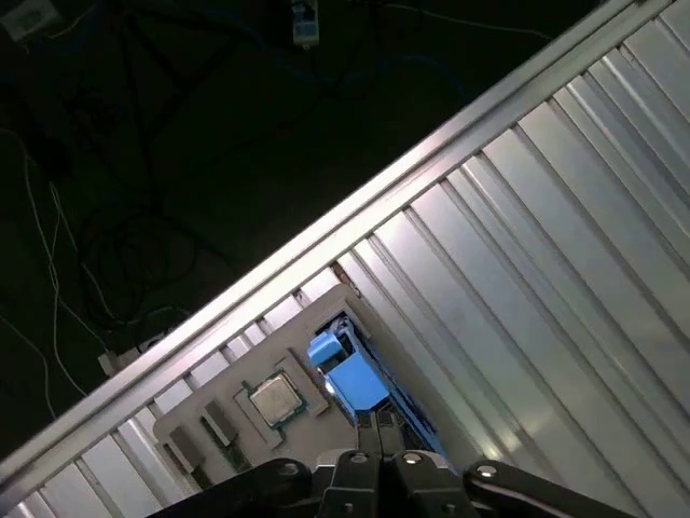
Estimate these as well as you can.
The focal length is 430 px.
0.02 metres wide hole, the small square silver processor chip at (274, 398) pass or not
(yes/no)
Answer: no
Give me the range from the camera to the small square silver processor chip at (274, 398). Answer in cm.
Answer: 34.6 centimetres
